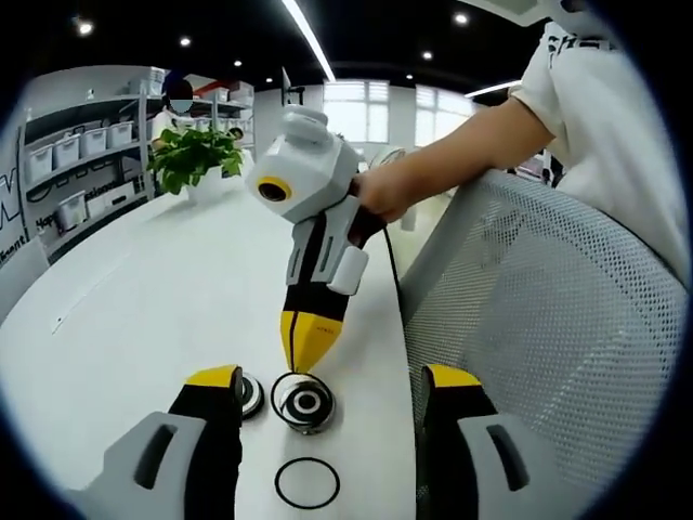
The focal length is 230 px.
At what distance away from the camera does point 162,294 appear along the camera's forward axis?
0.876 feet

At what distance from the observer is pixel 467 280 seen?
0.203m

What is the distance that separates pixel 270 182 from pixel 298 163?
0.092ft

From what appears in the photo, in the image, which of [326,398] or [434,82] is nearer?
[326,398]

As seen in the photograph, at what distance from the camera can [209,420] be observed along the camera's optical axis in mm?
58

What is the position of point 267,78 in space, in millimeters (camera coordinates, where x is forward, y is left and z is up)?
(3814, 1729, 4321)

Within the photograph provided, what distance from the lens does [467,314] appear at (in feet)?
0.616

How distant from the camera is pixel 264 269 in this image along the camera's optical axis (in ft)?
1.090

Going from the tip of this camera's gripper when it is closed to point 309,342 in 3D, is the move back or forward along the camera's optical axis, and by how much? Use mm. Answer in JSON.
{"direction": "forward", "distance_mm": 30}

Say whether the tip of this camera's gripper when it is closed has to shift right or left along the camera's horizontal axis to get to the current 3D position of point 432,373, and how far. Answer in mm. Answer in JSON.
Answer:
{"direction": "right", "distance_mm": 38}

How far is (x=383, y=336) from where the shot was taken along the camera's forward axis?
227 millimetres

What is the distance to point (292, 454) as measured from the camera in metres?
0.121

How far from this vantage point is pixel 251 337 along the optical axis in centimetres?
21.9

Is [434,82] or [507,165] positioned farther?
[434,82]

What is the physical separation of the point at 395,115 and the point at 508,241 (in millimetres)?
5819

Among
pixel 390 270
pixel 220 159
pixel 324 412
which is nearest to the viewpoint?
pixel 324 412

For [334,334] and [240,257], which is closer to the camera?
[334,334]

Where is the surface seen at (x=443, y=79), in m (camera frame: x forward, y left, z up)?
(3.669, -2.372, 4.337)

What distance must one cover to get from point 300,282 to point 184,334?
16.5 centimetres

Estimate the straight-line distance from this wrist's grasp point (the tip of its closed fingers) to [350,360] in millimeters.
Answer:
92

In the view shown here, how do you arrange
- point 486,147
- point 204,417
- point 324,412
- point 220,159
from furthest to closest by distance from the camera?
point 220,159 > point 486,147 > point 324,412 > point 204,417

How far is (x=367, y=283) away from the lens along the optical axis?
0.308 meters

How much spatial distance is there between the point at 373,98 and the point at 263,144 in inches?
114.24

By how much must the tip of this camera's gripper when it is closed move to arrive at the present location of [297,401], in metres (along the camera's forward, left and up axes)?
(0.030, 0.037, -0.042)

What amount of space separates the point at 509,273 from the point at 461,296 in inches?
2.22

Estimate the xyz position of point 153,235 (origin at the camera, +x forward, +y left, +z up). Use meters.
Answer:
(0.463, 0.515, 0.078)

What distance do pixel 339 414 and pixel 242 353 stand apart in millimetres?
111
